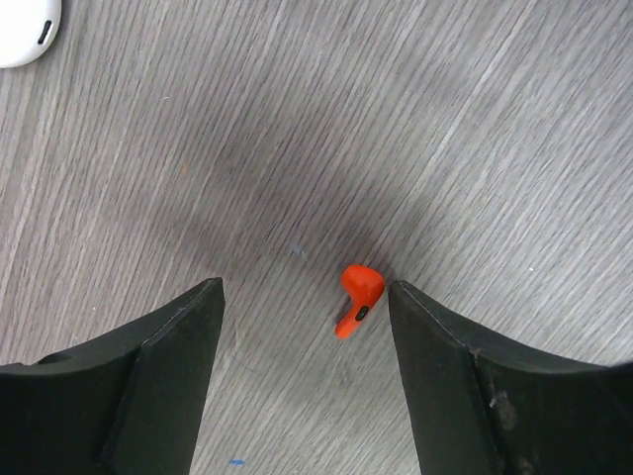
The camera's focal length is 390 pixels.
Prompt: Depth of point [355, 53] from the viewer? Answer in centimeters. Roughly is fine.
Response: 13 centimeters

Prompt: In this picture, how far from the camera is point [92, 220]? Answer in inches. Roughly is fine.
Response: 6 inches

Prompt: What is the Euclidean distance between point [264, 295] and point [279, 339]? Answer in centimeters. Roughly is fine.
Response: 2 centimeters

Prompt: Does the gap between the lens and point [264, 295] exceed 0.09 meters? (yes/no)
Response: Yes

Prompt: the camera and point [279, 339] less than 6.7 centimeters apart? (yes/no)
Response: No

